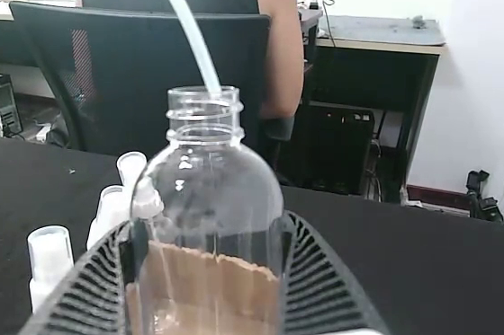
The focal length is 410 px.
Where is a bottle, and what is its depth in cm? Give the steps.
Pixel: (208, 244)
Opposite edges: (131, 231), (279, 231)
Apparent span = 279 − 131 = 148 px
Actual span ≈ 4.2 cm
Distance from the camera = focal length × actual span ÷ apparent span = 410 × 4.2 ÷ 148 = 11.6 cm
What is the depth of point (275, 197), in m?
0.121
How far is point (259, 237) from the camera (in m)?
0.115
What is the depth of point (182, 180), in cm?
11.6
